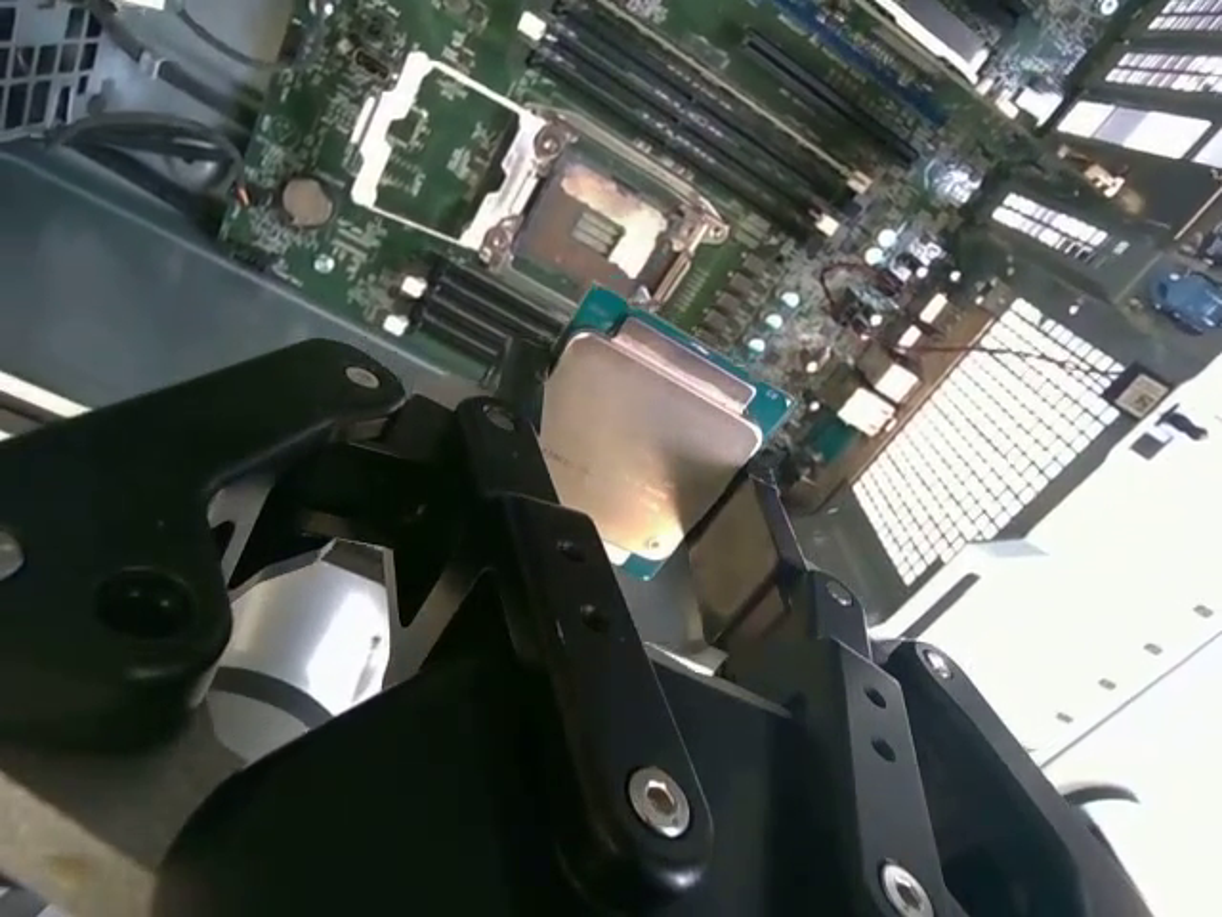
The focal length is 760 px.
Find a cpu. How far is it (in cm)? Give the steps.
Location: (642, 446)
Edge pixels: (543, 384), (721, 492)
Apparent size = √((721 − 543)² + (492 − 384)²) = 208 px
True size ≈ 4.1 cm
Distance = focal length × true size / apparent size = 760 × 4.1 / 208 = 15.0 cm
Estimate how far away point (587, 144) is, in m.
0.316
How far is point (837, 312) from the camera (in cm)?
35.7
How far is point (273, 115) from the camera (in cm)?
30.9
